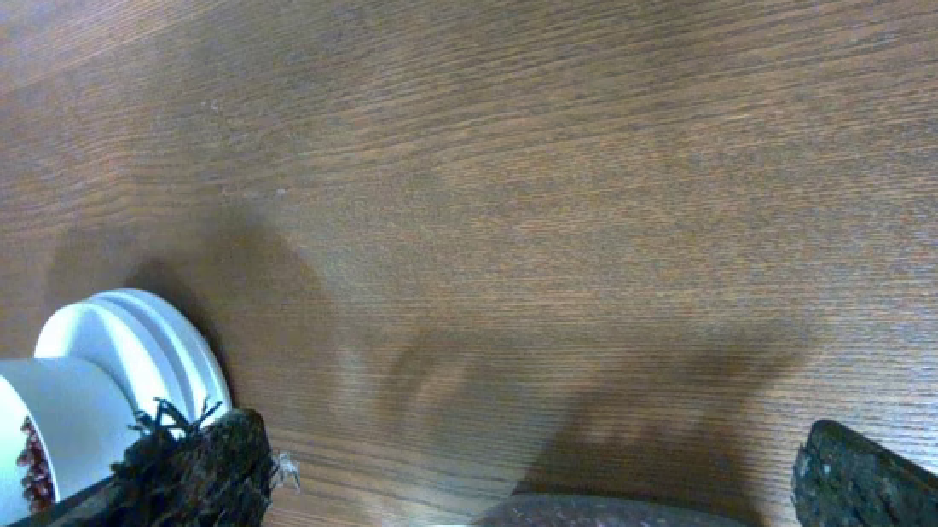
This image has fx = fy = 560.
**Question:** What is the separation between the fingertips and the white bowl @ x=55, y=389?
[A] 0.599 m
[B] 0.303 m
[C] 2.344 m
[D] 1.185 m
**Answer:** [B] 0.303 m

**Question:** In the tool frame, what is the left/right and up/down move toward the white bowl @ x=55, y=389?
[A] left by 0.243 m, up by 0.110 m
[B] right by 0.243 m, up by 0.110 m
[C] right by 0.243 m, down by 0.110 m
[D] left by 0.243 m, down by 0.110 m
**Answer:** [D] left by 0.243 m, down by 0.110 m

